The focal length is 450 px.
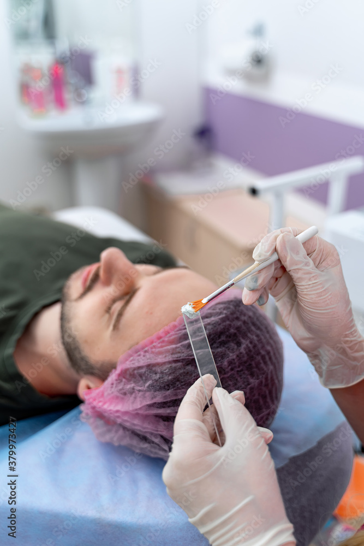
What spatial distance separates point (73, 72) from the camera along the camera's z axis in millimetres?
2525

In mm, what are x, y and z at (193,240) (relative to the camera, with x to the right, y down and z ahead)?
(59, -168, 2299)

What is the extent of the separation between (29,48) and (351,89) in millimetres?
1677

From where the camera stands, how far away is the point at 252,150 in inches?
96.6

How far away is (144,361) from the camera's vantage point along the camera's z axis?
0.84 metres

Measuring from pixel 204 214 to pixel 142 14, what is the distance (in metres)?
1.27

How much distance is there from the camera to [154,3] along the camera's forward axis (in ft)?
8.24

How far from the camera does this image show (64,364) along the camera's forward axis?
3.51 feet

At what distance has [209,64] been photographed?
264 cm

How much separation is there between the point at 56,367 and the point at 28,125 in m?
1.53

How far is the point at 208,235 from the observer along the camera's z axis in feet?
7.07

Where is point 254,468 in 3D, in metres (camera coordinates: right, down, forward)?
(0.10, 0.28, 0.63)

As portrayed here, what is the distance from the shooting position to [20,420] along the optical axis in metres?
1.07

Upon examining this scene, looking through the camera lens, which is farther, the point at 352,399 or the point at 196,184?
the point at 196,184

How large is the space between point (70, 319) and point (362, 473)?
3.02 ft

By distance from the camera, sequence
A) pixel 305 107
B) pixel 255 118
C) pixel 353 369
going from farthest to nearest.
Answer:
pixel 255 118 → pixel 305 107 → pixel 353 369

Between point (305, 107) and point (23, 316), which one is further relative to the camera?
point (305, 107)

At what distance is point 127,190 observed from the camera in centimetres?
284

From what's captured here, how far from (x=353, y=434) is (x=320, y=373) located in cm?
32

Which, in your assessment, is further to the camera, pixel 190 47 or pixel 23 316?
pixel 190 47

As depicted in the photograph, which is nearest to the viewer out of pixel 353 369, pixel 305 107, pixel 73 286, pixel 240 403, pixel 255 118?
pixel 240 403

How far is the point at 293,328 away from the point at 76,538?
566 millimetres

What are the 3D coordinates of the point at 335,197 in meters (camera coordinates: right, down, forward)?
(0.52, -0.26, 1.52)
